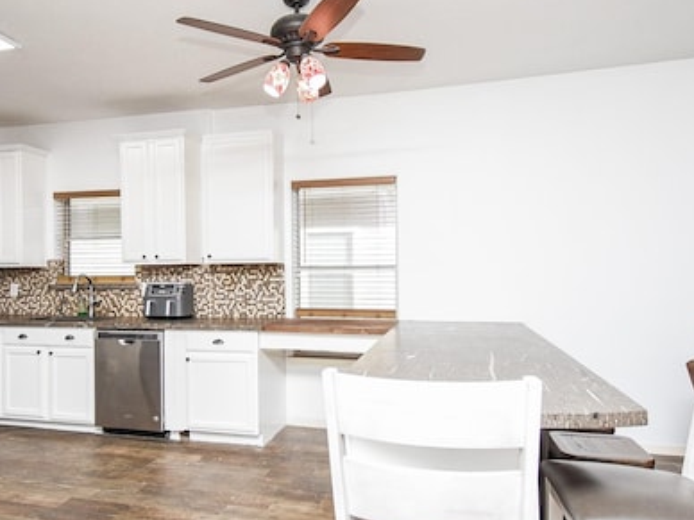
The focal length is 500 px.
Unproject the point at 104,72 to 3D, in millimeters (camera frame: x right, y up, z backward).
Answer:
(-1759, 1348, -3607)

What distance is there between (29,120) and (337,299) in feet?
11.1

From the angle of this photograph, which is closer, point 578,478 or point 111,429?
point 578,478

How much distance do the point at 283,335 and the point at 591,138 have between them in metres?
2.69

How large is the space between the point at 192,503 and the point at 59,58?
2992 mm

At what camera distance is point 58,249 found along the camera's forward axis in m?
4.67

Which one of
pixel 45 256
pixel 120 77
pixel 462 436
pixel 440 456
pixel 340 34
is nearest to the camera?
pixel 462 436

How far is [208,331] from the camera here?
3740mm

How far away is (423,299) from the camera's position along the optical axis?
13.4 feet

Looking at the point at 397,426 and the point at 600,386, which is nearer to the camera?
the point at 397,426

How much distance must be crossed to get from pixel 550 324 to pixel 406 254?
1195 mm

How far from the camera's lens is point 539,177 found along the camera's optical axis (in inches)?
155

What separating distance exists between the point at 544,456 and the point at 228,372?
2.48 metres

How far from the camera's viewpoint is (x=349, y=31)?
3.12 metres

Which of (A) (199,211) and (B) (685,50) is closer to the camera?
(B) (685,50)

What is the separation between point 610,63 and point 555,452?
3.03 meters

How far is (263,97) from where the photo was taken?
4206 millimetres

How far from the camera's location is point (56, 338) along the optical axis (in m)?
3.92

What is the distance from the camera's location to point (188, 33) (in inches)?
120

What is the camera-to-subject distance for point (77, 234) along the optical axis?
4683 millimetres

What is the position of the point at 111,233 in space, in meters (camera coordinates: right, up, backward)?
(-2.22, 0.24, -4.62)

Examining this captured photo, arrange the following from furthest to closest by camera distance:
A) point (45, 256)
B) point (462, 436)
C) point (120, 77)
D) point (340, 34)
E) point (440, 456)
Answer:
point (45, 256), point (120, 77), point (340, 34), point (440, 456), point (462, 436)

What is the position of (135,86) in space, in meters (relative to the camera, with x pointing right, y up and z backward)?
(-1.66, 1.34, -3.89)
